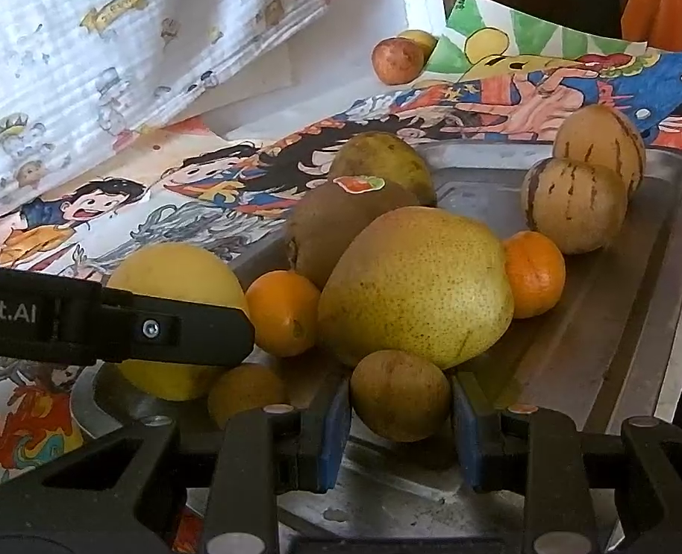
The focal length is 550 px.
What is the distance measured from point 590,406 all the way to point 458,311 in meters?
0.053

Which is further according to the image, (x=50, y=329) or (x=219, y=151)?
(x=219, y=151)

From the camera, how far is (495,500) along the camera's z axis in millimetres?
138

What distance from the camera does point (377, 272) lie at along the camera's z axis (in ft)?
0.525

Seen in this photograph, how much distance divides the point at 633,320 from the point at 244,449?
0.518 ft

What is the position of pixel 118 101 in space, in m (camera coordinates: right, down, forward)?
(-0.209, -0.159, 0.470)

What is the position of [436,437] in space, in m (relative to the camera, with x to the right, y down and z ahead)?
(0.028, 0.049, 0.163)

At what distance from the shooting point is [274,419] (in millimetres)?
99

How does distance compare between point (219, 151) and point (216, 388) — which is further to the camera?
point (219, 151)

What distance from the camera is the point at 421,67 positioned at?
652 millimetres

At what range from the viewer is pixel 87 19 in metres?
0.420

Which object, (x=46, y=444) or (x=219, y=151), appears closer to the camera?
(x=46, y=444)

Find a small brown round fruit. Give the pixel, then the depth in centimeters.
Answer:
(400, 393), 13.1 centimeters

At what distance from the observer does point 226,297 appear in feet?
0.622

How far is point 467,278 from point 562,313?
0.067 metres

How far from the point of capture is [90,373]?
215 millimetres

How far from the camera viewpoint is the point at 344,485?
0.512 ft

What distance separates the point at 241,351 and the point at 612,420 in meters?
0.110
